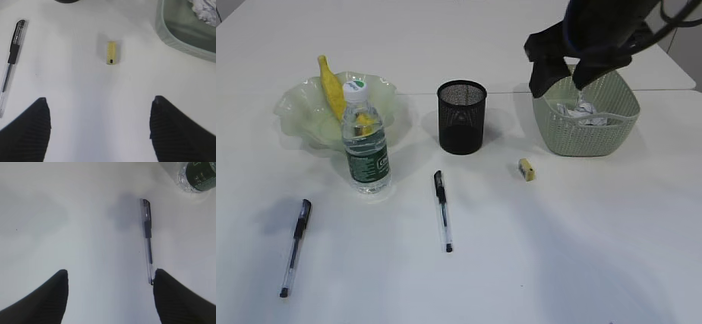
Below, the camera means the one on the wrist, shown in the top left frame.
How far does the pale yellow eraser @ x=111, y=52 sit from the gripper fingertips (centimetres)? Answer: Around 18.6 cm to the pale yellow eraser @ x=111, y=52.
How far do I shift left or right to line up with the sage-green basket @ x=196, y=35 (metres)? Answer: Just about 0.148 m to the right.
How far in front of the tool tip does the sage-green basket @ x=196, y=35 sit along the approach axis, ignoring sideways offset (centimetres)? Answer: 20.0 cm along the approach axis.
